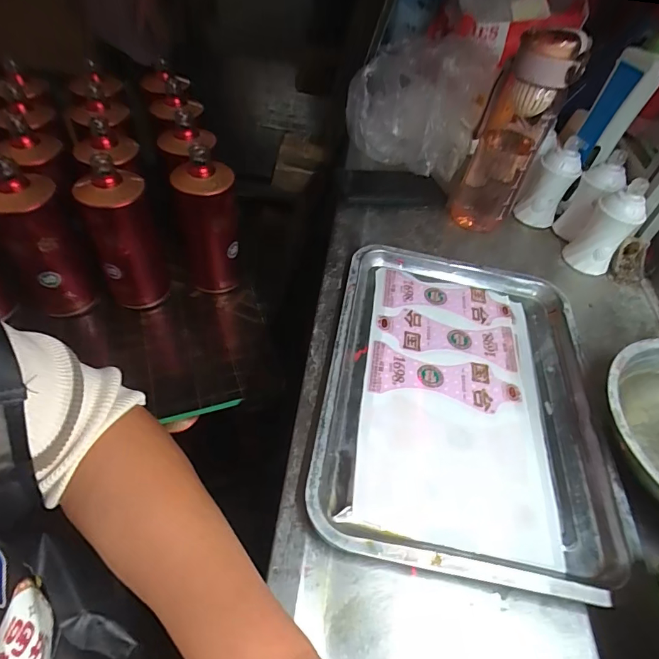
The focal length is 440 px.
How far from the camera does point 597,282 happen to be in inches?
22.79

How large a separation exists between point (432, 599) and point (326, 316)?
26.5 centimetres

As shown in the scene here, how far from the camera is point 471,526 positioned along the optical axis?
0.342m

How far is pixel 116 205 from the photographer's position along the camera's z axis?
516mm

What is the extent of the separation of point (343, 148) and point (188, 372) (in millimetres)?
467

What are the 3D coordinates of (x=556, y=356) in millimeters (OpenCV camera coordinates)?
(240, 29, 462)

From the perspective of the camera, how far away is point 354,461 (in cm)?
36.4

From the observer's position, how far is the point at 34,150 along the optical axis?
58.1 cm

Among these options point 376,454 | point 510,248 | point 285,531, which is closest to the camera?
point 285,531

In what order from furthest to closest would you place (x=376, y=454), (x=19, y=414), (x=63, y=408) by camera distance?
(x=376, y=454) → (x=63, y=408) → (x=19, y=414)

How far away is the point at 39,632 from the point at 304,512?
167 mm

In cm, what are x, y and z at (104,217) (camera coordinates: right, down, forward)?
(-27.0, -13.5, 52.2)

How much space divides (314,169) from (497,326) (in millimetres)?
523

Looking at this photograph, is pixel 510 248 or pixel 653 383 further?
pixel 510 248

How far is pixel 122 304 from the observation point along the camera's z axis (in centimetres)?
61.4

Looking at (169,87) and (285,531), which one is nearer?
(285,531)

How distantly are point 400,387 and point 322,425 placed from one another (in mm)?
98

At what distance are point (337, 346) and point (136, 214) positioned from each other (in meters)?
0.393

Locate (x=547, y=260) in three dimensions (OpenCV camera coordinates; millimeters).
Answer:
(293, -93, 586)

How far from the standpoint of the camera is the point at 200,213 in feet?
1.859

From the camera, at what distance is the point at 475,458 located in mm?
383

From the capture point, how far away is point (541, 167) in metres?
0.601

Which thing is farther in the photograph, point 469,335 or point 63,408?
point 469,335
